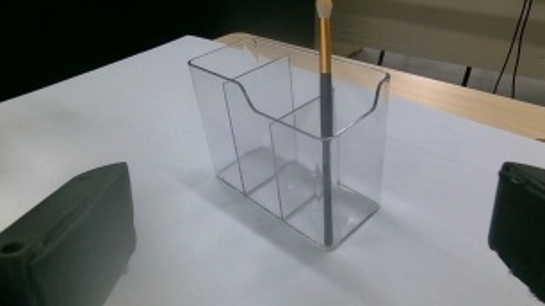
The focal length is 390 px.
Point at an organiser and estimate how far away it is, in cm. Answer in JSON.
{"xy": [255, 77], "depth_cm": 25.9}
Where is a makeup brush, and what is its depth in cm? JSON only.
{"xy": [325, 6], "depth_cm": 23.8}
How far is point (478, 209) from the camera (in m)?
0.26
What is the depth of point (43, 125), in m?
0.43
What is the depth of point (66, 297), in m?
0.06
